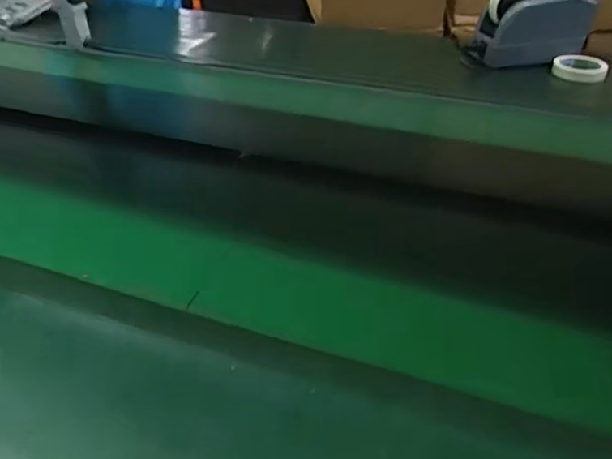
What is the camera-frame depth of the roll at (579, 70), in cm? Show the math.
Opposite edges: (551, 65), (608, 71)
Actual size across the line of sight ≈ 11.7 cm
Apparent size = sqrt((608 - 551)^2 + (71 - 65)^2) = 57 px
Focal length ≈ 550 px
Distance = focal length * actual size / apparent size = 550 * 11.7 / 57 = 112.9 cm
